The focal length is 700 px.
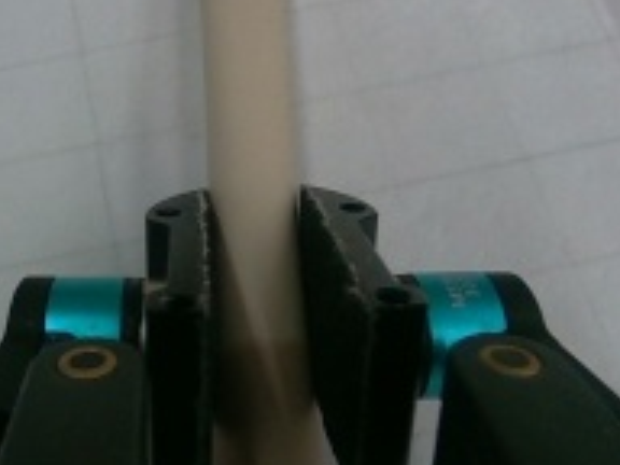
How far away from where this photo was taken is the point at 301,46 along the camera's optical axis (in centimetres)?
13.1

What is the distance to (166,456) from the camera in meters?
0.069

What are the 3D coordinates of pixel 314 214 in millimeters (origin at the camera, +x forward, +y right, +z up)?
(88, 0, 2)

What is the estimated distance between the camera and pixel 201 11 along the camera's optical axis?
119mm

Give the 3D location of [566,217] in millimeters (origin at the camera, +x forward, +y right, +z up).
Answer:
(124, 41, 2)

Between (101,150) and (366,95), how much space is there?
4.8 cm

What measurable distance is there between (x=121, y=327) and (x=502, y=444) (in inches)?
1.46

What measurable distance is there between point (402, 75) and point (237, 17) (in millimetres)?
33

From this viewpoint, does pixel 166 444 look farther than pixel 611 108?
No

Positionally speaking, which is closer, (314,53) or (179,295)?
(179,295)

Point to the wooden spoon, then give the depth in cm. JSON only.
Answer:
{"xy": [247, 82], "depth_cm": 10.9}

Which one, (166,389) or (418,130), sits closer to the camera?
(166,389)

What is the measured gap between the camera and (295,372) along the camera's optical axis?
0.274 feet

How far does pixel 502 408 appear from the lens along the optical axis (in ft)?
0.196

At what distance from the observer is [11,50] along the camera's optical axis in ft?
0.408

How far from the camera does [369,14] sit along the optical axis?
0.444ft

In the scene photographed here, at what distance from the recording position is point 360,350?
0.070 metres

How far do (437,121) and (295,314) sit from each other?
0.183 ft
